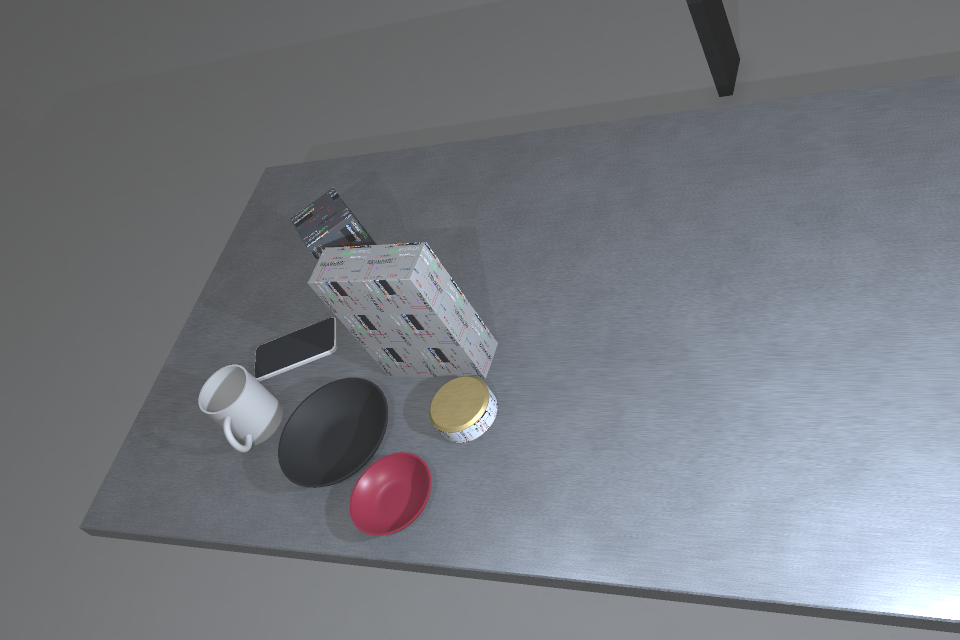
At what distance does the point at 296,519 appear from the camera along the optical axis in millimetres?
1339

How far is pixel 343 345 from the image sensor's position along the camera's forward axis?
1505 mm

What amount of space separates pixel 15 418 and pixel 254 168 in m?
1.01

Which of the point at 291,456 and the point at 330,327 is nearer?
the point at 291,456

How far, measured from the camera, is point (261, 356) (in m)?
1.56

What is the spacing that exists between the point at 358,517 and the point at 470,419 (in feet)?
0.61

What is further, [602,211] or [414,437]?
[602,211]

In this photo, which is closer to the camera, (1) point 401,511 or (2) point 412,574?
(1) point 401,511

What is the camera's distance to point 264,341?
1.59 m

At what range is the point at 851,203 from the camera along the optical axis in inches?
49.61

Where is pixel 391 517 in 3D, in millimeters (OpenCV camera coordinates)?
(-110, 246, 1268)

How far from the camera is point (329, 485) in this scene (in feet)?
4.29

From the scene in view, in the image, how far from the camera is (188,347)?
1.66 meters

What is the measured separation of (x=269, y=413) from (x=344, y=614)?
0.72m

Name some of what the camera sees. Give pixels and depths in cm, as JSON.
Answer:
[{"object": "bowl", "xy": [390, 494], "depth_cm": 129.1}]

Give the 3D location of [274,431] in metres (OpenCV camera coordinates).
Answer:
(-0.294, 0.160, 1.456)

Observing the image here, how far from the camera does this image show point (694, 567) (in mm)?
1062

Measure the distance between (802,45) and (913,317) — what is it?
1.48 m
